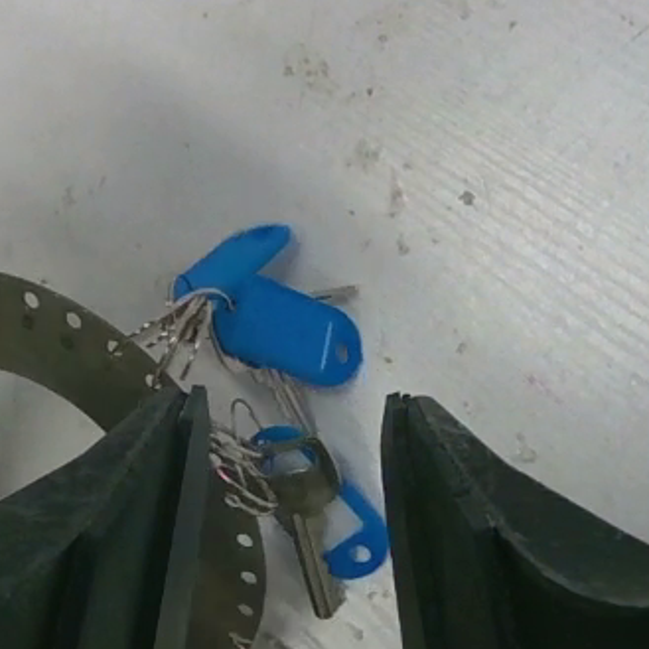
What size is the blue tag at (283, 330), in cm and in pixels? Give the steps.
Physical size ≈ 4.1 cm
Opposite edges: (220, 306), (360, 361)
Size in pixels = sqrt((360 - 220)^2 + (361 - 306)^2) = 150 px
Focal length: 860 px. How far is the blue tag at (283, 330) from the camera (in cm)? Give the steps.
Distance = focal length * physical size / size in pixels = 860 * 4.1 / 150 = 23.5 cm
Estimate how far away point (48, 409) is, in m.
0.275
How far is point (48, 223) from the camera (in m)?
0.290
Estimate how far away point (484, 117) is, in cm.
24.1
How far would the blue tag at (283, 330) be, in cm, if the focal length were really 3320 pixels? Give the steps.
Distance = focal length * physical size / size in pixels = 3320 * 4.1 / 150 = 90.7 cm
